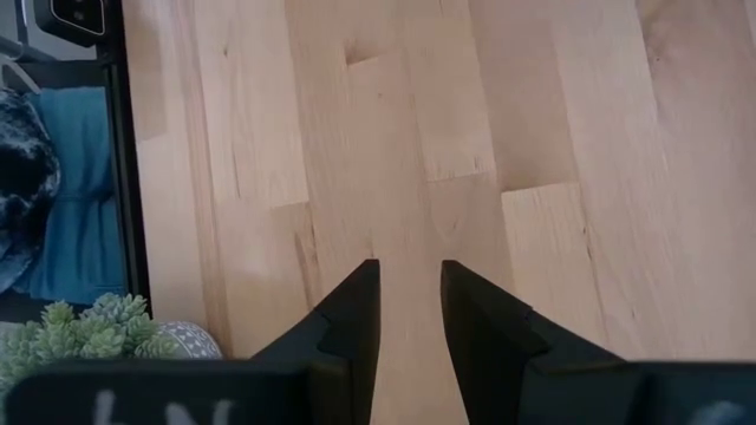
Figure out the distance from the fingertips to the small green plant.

23.2 centimetres.

